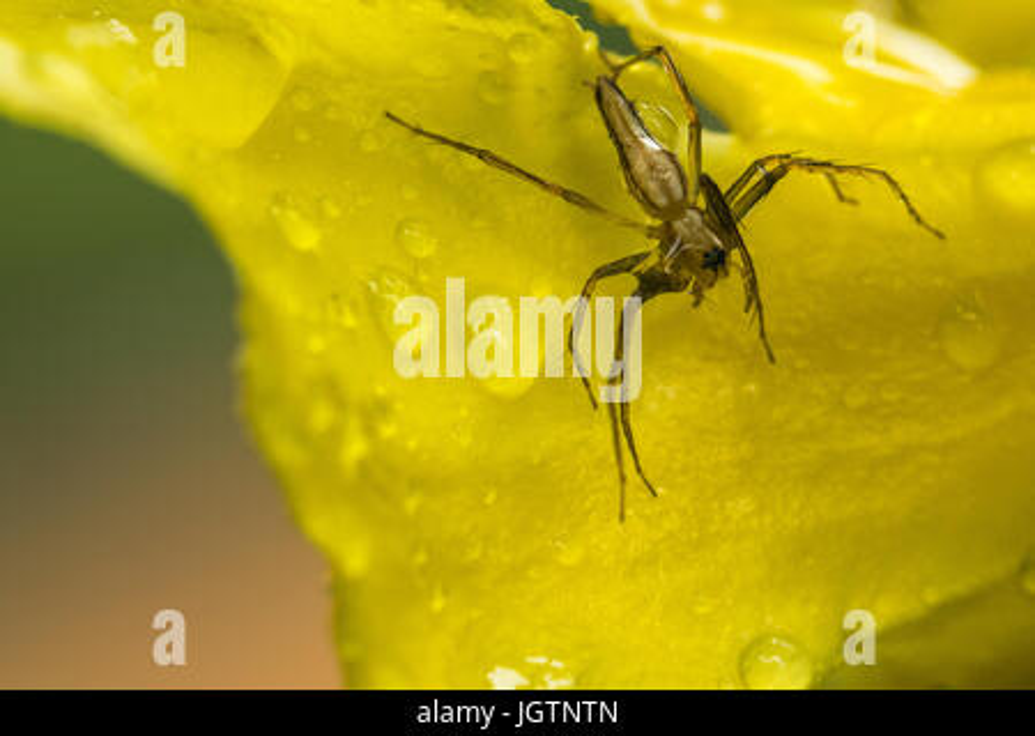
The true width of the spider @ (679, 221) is 1.6 cm.
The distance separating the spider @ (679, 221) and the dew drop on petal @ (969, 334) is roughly 1.6 cm.
